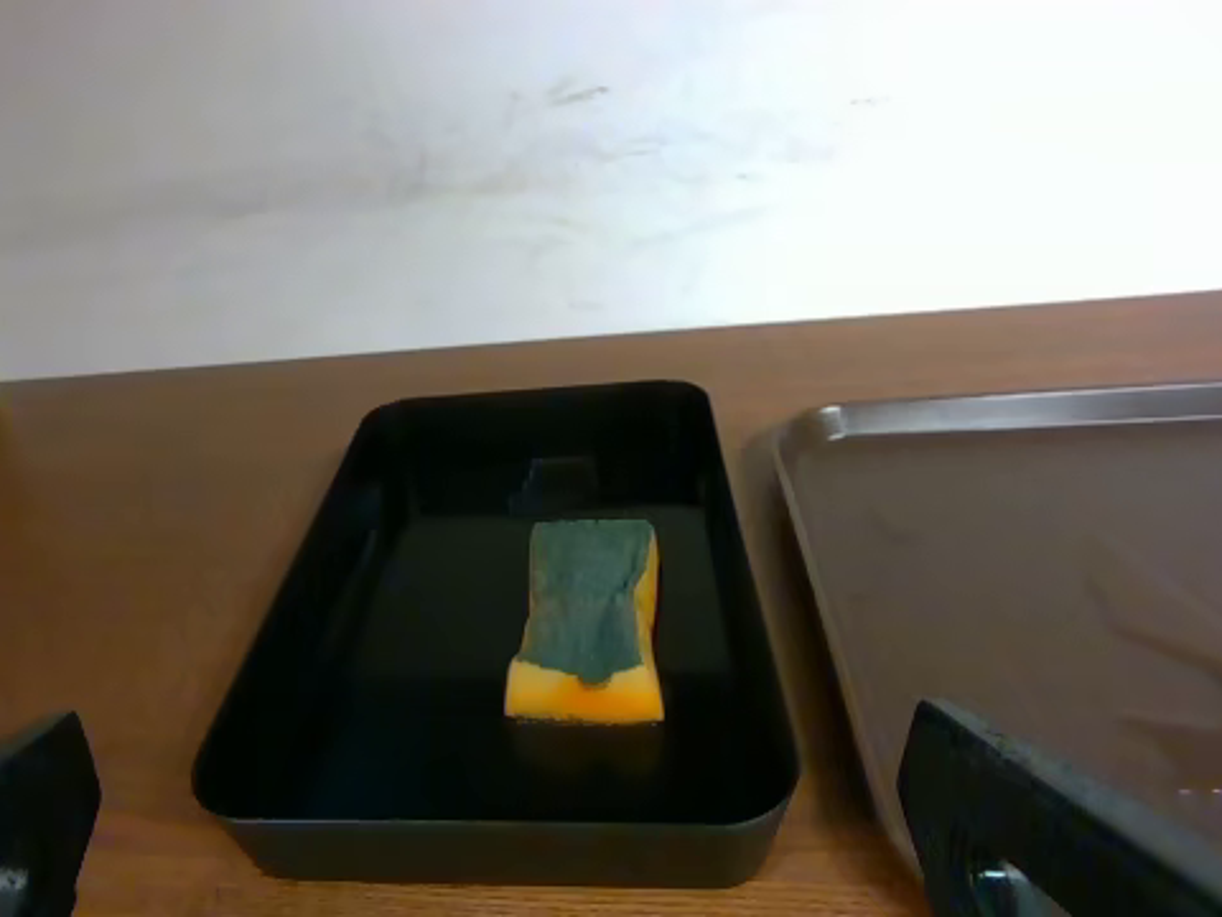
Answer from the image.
Work out how far the black tray at x=375, y=780 is from the camera's viewpoint. Roughly is fine. Say it as you would aloud.
thirty centimetres
Let's figure out how wide the sponge at x=584, y=678 is. Roughly is fine. Say it as you would aloud.
five centimetres
Please report the distance between the lens and the sponge at x=584, y=678. Roughly is fine. Say it as you would aloud.
twenty-nine centimetres
